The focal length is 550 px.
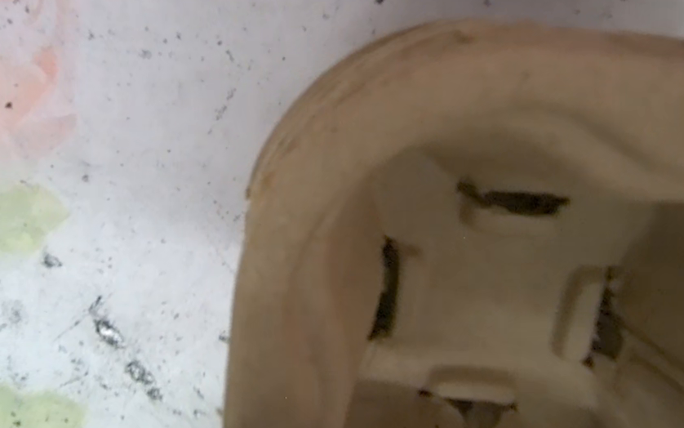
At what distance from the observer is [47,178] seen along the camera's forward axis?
0.424 ft

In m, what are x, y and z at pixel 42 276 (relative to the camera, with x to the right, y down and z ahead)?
(-0.079, 0.015, 0.137)

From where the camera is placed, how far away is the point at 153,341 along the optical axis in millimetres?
146

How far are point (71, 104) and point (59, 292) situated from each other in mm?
47

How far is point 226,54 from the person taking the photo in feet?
0.412

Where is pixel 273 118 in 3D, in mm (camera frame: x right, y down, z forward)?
(-17, -22, 131)

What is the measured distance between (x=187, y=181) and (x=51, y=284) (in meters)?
0.045

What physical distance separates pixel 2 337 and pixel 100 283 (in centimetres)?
3.1

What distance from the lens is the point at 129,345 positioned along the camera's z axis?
5.71 inches

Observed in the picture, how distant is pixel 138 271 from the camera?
13.9 cm

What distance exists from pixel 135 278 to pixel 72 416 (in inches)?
1.69

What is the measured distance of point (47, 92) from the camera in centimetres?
12.3

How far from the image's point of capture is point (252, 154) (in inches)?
5.25

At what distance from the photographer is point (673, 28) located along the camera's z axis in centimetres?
13.5

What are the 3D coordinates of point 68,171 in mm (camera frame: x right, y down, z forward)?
(-69, -10, 129)

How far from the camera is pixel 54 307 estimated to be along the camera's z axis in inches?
5.50
